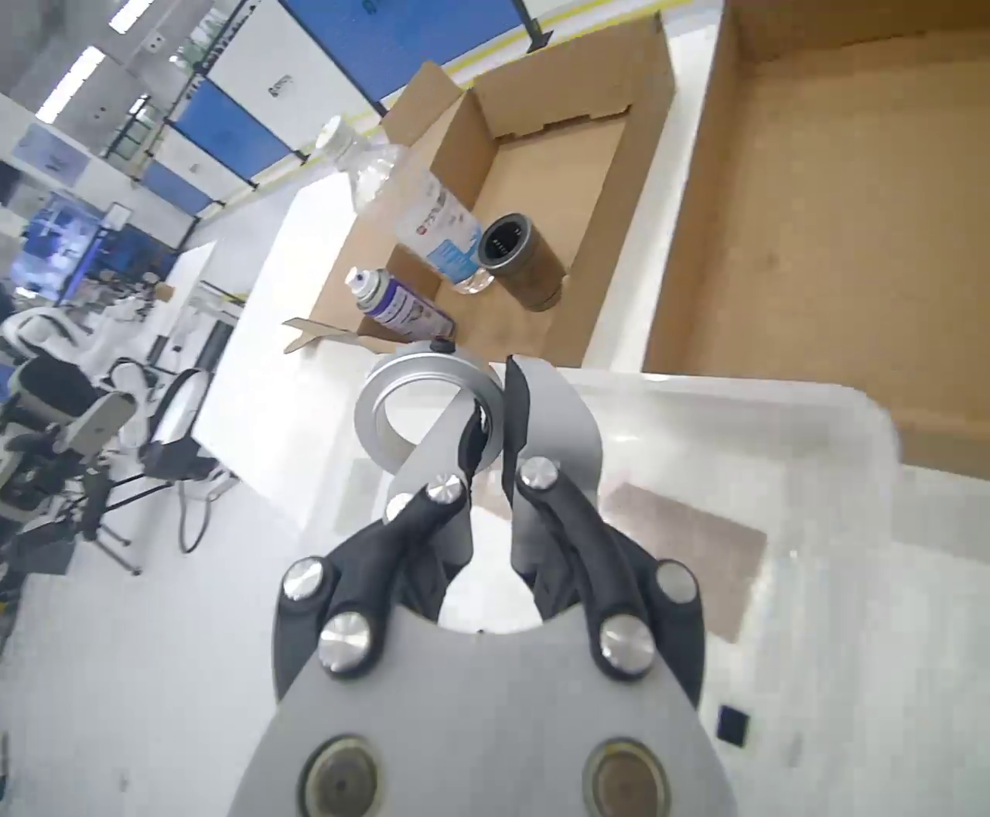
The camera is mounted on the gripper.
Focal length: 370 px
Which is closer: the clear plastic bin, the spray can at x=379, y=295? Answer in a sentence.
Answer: I'd say the clear plastic bin.
